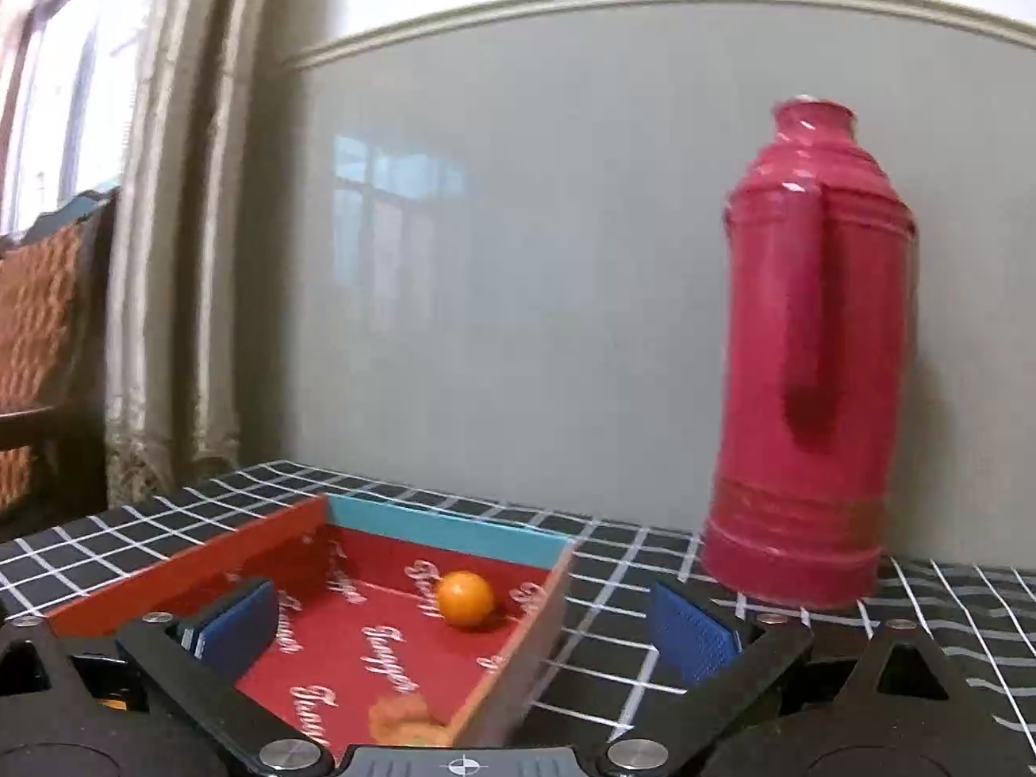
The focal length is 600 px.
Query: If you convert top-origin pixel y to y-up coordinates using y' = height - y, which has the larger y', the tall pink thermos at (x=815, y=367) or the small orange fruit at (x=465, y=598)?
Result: the tall pink thermos
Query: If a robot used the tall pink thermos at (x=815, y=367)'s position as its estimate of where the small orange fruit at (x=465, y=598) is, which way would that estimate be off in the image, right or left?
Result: right
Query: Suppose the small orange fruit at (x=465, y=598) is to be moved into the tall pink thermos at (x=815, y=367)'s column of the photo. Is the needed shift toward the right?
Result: yes
